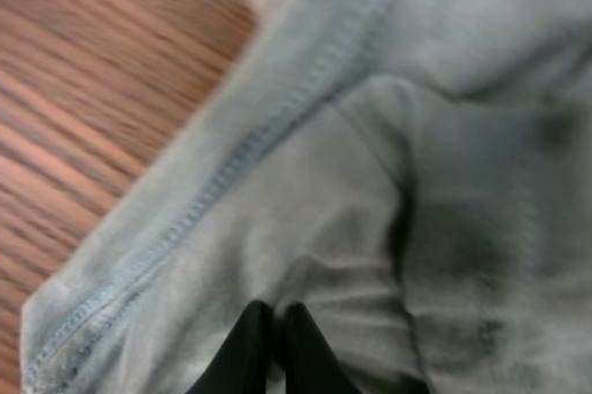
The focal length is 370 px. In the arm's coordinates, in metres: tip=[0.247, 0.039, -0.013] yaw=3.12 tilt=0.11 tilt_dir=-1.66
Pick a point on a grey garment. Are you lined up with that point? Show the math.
Grey garment: pixel (396, 183)
Spot straight below the gripper: (274, 315)
Error right in the picture ≈ 0.027 m
Error up in the picture ≈ 0.037 m
Picture right, in the arm's axes = (cos(yaw), sin(yaw)) = (cos(3.12), sin(3.12)) = (-1.000, 0.022)
Picture up, in the arm's axes = (-sin(yaw), cos(yaw)) = (-0.022, -1.000)
Move = error right × picture right + error up × picture up = 0.027 × (-1.000, 0.022) + 0.037 × (-0.022, -1.000) = (-0.028, -0.036) m
Goal = tip + move = (0.247, 0.039) + (-0.028, -0.036) = (0.219, 0.003) m
Length of the move = √((-0.028)² + (-0.036)²) = 0.046 m
Lined up (within 0.02 m)? 0.046 ≥ 0.02, so no
